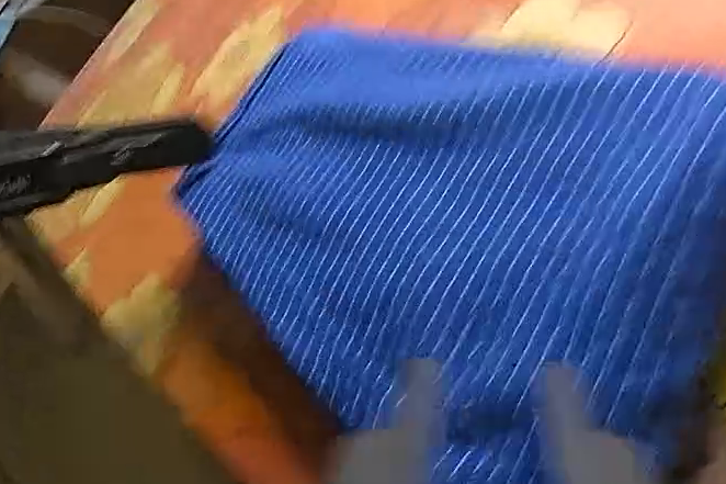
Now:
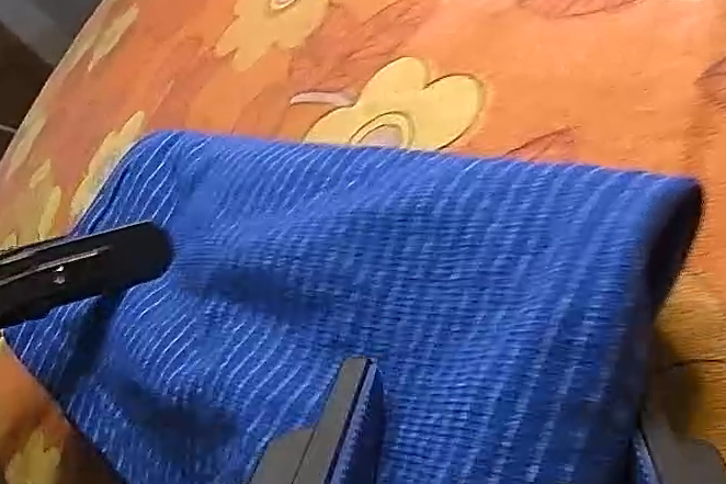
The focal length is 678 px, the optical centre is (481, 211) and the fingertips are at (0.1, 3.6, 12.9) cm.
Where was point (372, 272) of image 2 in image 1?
[509, 143]
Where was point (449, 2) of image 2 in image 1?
out of view
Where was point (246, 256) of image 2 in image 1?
[394, 124]
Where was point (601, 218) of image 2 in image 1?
[714, 114]
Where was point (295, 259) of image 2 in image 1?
[440, 129]
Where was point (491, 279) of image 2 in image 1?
[616, 154]
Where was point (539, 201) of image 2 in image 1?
[662, 97]
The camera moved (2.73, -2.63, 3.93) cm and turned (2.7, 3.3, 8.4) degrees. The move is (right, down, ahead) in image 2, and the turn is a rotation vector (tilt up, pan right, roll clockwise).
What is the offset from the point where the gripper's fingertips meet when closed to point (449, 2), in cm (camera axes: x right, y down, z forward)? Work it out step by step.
Match in image 1: out of view, so can't triangulate
Depth ≈ 22.8 cm
Right of the camera ≈ -1.1 cm
Down from the camera ≈ -7.2 cm
Offset = (right, down, depth) - fingertips = (-1.1, -7.2, 22.8) - (0.1, 3.6, 12.9) = (-1.2, -10.8, 9.9) cm
Between the fingers? no
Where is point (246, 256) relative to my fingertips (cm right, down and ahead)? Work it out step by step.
Match in image 1: (394, 124)
Lens distortion: too large to triangulate
Depth ≈ 15.9 cm
Right of the camera ≈ -5.8 cm
Down from the camera ≈ 1.1 cm
Offset = (right, down, depth) - fingertips = (-5.8, 1.1, 15.9) - (0.1, 3.6, 12.9) = (-5.9, -2.5, 3.0) cm
Between the fingers? no
